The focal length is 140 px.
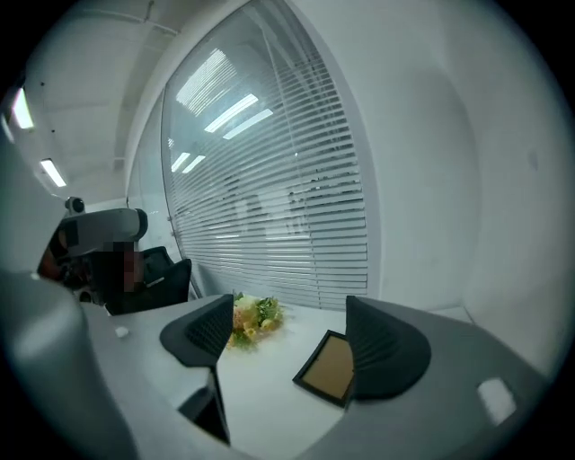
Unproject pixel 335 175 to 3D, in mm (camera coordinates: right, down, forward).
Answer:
(126, -141, 334)

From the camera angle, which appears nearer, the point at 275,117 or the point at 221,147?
the point at 275,117

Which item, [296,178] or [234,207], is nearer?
[296,178]

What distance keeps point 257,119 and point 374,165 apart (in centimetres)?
38.9

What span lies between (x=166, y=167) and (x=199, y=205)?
522 mm

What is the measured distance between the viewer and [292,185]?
39.1cm

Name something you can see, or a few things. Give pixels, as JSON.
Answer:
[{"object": "tan panel", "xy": [330, 367]}]

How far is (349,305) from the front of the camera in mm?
81

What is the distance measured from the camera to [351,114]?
10.05 inches

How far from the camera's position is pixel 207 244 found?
66.0 centimetres

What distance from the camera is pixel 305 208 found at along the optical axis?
0.391 metres

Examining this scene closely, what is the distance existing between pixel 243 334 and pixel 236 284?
33.4 cm

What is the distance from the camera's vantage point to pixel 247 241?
20.49 inches

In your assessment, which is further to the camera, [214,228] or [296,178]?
[214,228]

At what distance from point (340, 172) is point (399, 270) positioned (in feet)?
0.985

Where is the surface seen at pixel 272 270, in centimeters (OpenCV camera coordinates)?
(-5.8, 16.0, 50.2)

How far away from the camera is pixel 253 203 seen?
1.522ft

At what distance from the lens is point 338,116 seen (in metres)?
0.283
